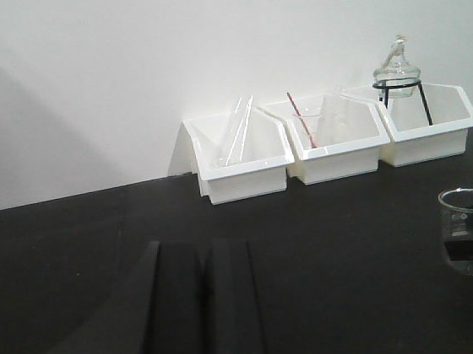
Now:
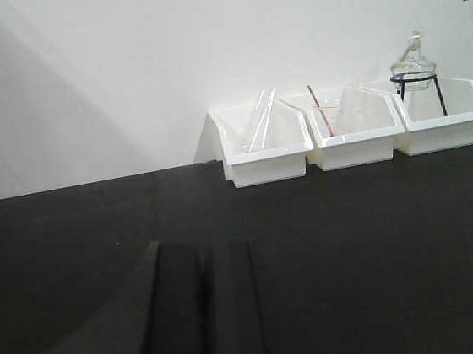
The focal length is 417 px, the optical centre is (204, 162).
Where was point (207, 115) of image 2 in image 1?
[181, 125]
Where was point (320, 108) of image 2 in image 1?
[301, 117]
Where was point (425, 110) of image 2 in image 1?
[410, 119]
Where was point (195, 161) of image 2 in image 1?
[169, 174]
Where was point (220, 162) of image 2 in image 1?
[195, 175]
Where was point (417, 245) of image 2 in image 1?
[412, 273]
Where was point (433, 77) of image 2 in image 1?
[417, 84]
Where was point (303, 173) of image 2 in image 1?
[284, 187]
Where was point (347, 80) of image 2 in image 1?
[328, 87]
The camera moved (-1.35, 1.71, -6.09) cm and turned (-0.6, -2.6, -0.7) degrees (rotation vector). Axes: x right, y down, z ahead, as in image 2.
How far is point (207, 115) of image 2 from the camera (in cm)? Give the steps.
In image 1: (181, 125)
Lens distortion: small
Without the rotation = (181, 125) rotated by (0.6, 2.6, 0.7) degrees = (200, 120)
Parallax in x = 200 − 207 = -7 px, too small to triangulate
Depth ≈ 93.9 cm
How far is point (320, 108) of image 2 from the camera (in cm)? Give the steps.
In image 1: (301, 117)
Lens distortion: small
Without the rotation = (301, 117) rotated by (0.6, 2.6, 0.7) degrees = (322, 113)
Parallax in y = 113 − 108 = 5 px, too small to triangulate
Depth ≈ 92.6 cm
